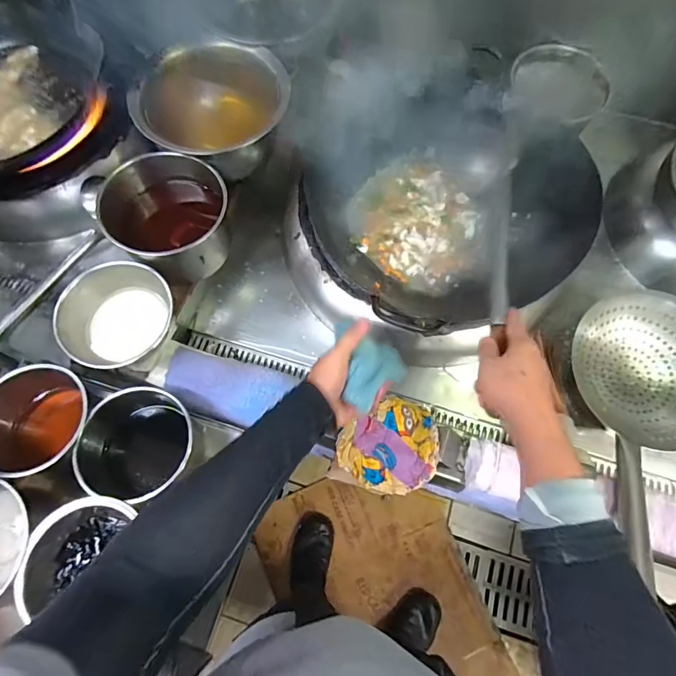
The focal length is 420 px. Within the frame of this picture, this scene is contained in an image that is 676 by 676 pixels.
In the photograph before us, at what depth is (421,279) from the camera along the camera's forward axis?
676mm

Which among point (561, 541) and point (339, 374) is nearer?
point (561, 541)

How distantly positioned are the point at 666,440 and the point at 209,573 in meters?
0.687

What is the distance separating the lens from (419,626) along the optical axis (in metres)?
1.189

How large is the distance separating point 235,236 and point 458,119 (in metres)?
0.459

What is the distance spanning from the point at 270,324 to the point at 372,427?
0.298 meters

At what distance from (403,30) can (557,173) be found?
0.348 m

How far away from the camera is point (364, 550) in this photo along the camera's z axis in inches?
51.13

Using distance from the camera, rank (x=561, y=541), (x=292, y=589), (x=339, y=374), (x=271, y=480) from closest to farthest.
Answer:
(x=561, y=541) → (x=271, y=480) → (x=339, y=374) → (x=292, y=589)

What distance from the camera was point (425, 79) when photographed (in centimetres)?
69.5

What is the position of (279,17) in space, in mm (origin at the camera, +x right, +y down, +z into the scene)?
(-121, -659, 864)

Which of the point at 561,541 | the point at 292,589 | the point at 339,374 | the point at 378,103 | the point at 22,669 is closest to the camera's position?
the point at 22,669

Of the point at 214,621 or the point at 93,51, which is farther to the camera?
the point at 214,621

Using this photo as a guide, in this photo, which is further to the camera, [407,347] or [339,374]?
[407,347]

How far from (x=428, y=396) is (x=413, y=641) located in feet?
2.810

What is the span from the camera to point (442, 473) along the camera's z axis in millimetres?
630

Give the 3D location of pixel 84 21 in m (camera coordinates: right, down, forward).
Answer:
(-0.514, -0.642, 0.852)

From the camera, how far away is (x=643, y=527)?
530mm

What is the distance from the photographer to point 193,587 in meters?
0.338

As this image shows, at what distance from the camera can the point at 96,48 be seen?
848 mm

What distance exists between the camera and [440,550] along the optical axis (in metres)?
1.290

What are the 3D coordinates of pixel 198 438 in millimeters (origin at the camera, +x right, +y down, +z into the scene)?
(-232, 168, 700)

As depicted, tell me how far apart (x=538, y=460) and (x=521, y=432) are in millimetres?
28
